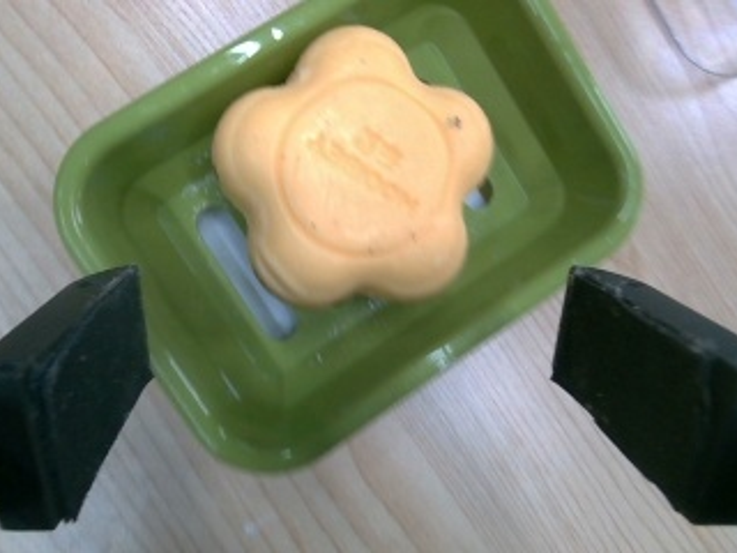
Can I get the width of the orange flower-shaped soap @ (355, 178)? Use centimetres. 6.1 cm
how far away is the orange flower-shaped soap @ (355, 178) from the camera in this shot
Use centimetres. 10.5 cm
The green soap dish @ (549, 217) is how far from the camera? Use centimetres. 13.8 cm
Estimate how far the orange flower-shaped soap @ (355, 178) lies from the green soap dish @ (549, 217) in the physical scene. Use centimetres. 6.5 cm
